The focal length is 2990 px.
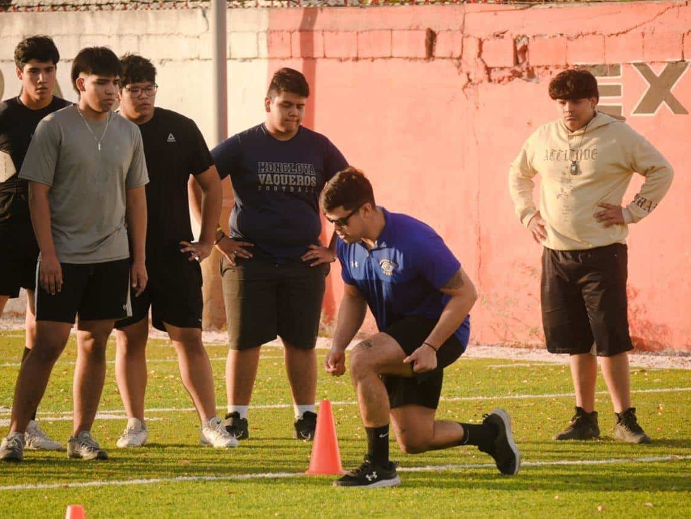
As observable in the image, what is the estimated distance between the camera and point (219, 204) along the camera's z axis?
17.9 metres

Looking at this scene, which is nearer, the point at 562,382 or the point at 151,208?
the point at 151,208

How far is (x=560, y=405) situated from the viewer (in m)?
20.8

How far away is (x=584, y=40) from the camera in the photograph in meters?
27.9

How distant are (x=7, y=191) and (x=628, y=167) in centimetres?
384

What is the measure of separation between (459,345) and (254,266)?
395 centimetres

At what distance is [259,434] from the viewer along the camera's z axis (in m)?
18.4

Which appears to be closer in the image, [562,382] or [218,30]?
[562,382]

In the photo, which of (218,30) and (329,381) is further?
(218,30)

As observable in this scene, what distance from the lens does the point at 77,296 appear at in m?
15.7

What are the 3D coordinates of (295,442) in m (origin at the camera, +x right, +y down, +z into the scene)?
(-0.29, 1.08, 17.67)

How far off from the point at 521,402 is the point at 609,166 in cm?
345

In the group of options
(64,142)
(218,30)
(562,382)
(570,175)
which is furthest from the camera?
(218,30)

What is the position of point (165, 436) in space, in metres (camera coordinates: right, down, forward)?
(-1.09, 1.07, 18.03)

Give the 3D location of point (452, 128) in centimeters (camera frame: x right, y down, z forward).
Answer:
(106, -129, 2963)

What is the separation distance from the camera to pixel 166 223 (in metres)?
17.5

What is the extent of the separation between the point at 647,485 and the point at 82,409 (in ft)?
10.7

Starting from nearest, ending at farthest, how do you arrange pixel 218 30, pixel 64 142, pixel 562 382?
pixel 64 142
pixel 562 382
pixel 218 30

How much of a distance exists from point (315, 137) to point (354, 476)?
487cm

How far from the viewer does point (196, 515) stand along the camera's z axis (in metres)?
13.0

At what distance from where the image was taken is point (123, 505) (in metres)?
13.4

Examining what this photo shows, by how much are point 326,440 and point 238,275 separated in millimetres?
3750

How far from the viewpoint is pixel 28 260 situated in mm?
16902
